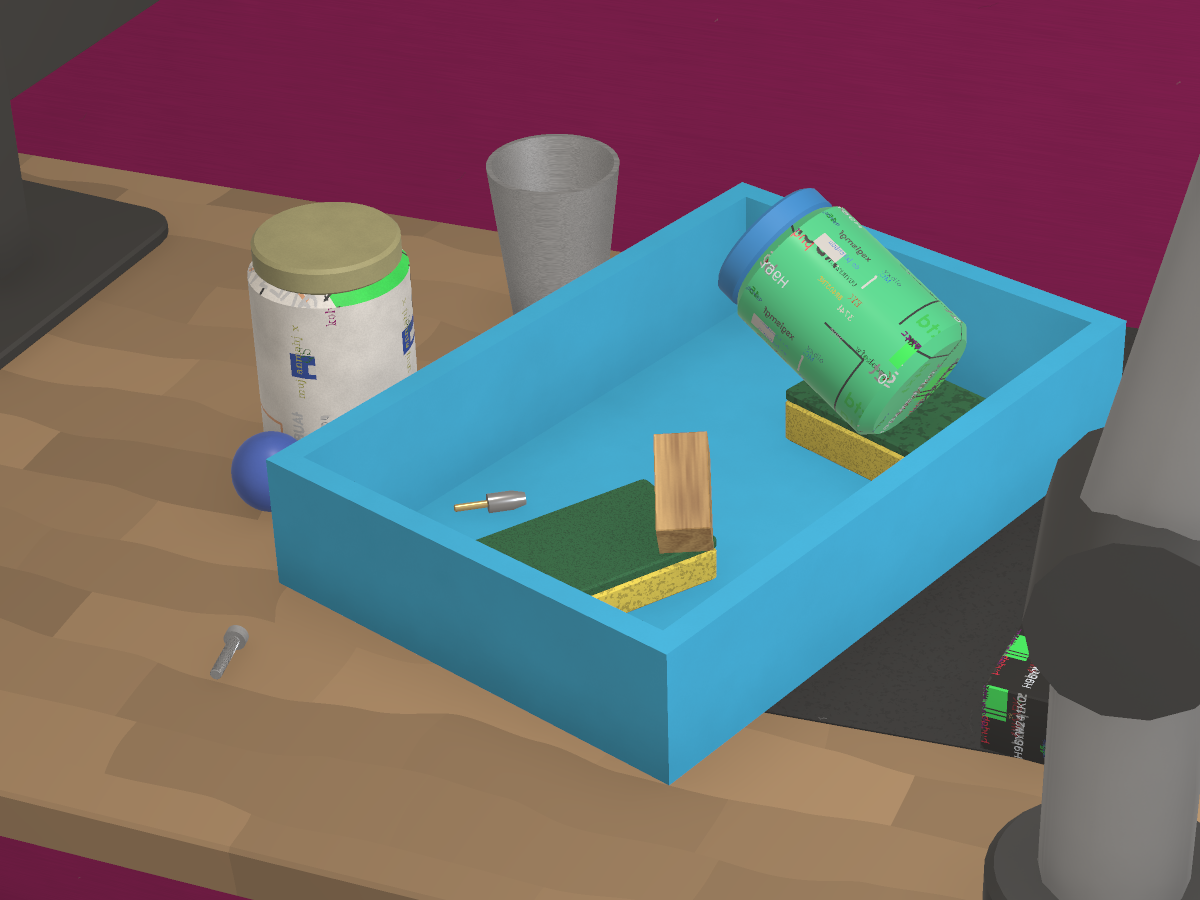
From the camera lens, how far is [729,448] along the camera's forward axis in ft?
5.176

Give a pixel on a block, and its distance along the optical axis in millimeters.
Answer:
[683,492], 1436 millimeters

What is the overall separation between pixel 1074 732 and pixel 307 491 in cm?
43.9

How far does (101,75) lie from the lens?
84.11 inches

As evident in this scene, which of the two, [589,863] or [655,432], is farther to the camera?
[655,432]

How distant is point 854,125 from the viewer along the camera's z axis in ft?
6.312

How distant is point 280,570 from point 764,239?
0.987 feet

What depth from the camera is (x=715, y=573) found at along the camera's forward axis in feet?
4.825

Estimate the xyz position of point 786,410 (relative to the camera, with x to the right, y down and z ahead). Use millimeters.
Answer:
(101, -21, 1572)

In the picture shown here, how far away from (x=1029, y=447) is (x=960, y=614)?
10.9cm

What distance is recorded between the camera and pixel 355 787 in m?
1.348

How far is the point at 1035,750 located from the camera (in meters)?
1.343

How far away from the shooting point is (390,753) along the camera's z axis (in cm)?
136.8

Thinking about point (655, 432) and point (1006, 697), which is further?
point (655, 432)

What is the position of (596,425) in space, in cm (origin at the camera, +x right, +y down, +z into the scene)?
(-0.2, -1.4, 160.1)

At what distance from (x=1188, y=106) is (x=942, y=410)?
39.2 centimetres

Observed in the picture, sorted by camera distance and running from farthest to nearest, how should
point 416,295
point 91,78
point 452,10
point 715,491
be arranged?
point 91,78
point 452,10
point 416,295
point 715,491

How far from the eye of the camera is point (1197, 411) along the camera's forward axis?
1.069 meters

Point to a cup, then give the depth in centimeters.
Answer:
(552,210), 163.7 centimeters
